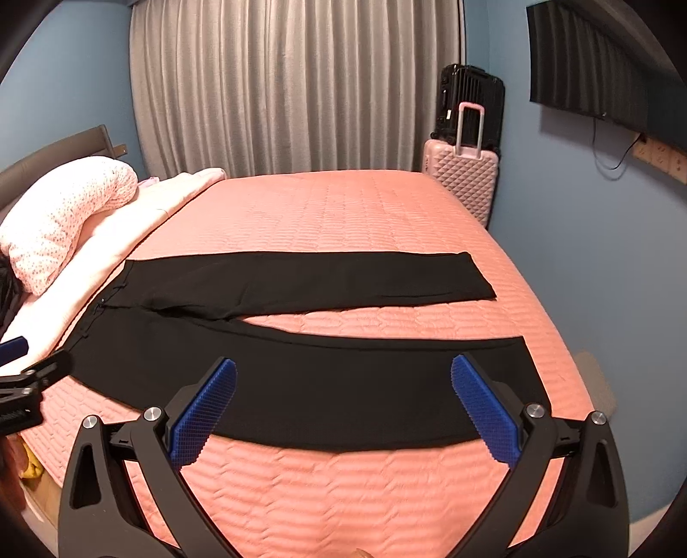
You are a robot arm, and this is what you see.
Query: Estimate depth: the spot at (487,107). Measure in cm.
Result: It's roughly 104.9cm from the lens.
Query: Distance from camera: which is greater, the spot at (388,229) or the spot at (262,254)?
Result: That would be the spot at (388,229).
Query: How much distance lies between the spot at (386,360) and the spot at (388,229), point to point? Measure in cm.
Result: approx 43.0cm
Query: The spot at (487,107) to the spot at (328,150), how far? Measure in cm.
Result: It's about 104.4cm.
